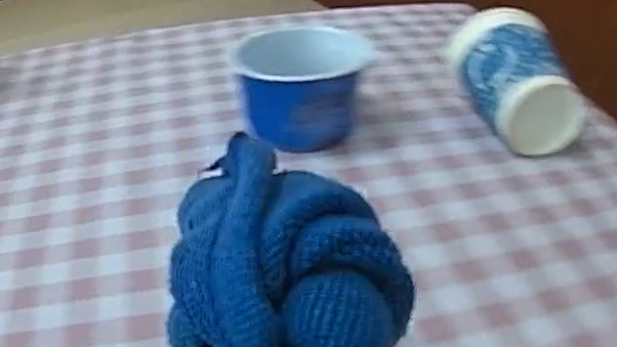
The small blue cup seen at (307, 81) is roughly 63 millimetres across.
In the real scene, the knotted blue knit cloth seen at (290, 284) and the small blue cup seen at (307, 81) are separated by 224 millimetres, point to point.
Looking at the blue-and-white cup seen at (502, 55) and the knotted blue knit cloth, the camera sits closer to the knotted blue knit cloth.
